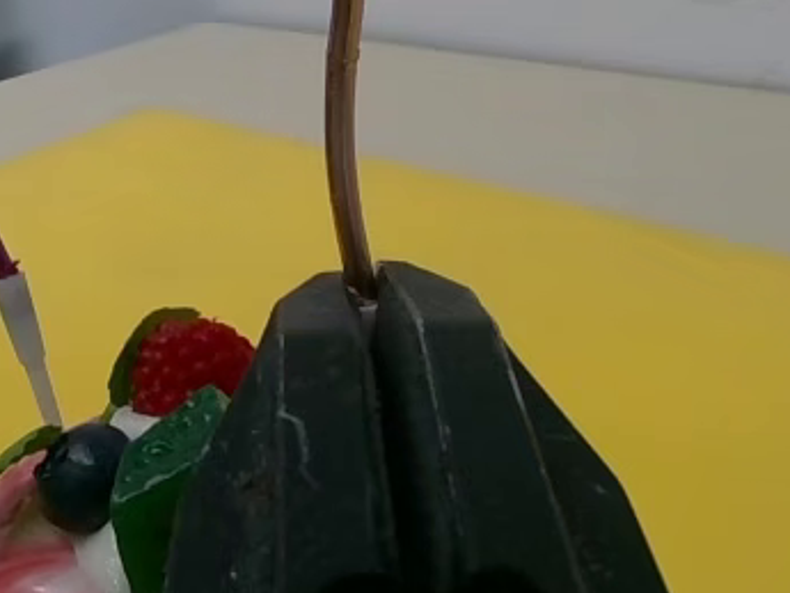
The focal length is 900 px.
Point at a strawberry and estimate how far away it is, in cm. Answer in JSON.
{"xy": [188, 353], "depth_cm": 13.6}
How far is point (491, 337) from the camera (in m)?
0.076
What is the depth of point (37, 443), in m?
0.137
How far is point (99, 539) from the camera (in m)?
0.123
